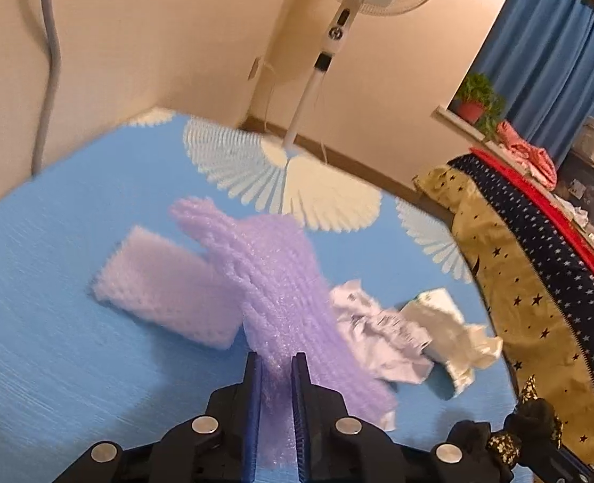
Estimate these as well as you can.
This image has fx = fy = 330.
Operator: For this image, determine the depth of point (482, 354). Give it in m.
Robot: 0.230 m.
Operator: dist point (408, 189) to point (355, 442), in m?
Robot: 1.571 m.
Operator: Point (408, 189) and point (355, 442): which one is nearer to the camera?
Robot: Point (355, 442).
Operator: Tell me the distance from the camera to point (424, 402). Give it in m.
Robot: 0.199 m.
